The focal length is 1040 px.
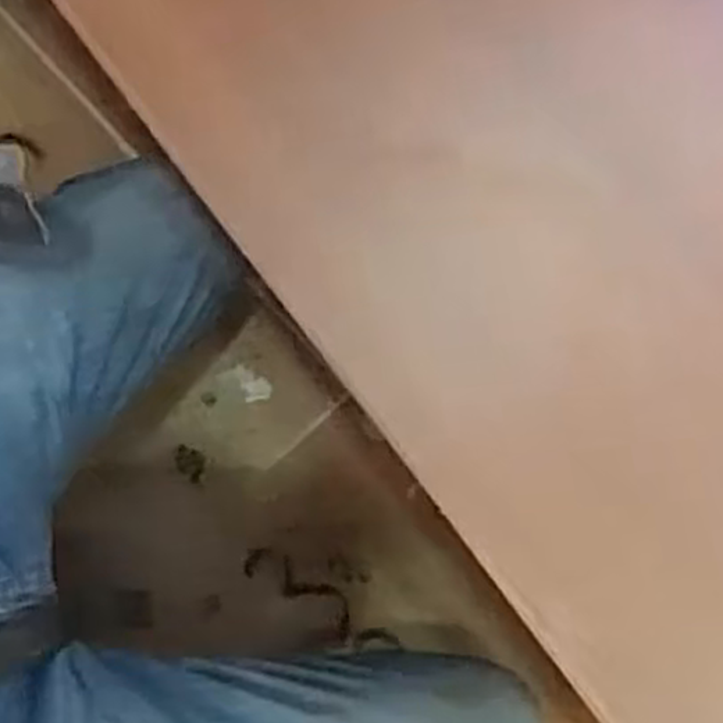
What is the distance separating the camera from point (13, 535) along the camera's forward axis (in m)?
0.55

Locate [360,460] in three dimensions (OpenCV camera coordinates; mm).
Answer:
(-3, 83, 890)

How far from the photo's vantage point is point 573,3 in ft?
1.75

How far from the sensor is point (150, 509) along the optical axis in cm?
86.6

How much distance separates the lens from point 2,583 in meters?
0.53

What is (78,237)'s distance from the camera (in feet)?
2.09

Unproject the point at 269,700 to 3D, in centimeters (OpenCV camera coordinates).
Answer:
(-5.2, 18.5, 57.7)

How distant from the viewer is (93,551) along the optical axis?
33.79 inches

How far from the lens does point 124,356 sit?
0.65m

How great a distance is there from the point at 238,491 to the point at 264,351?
12.2cm

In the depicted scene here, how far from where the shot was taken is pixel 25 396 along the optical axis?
0.58 metres

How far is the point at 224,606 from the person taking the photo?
86.4 cm

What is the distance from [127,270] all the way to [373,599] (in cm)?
36.9

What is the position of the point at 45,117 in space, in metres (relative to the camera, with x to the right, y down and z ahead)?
(-0.287, -0.222, 0.909)

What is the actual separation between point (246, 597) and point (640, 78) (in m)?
0.53
